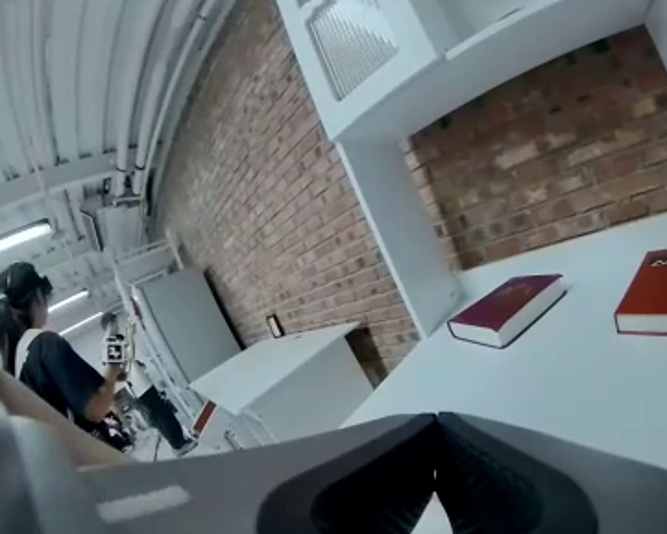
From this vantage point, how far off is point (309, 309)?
roughly 1.477 m
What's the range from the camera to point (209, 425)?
roughly 1.437 m
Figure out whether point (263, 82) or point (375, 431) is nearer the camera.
point (375, 431)
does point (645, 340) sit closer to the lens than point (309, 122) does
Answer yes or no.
yes
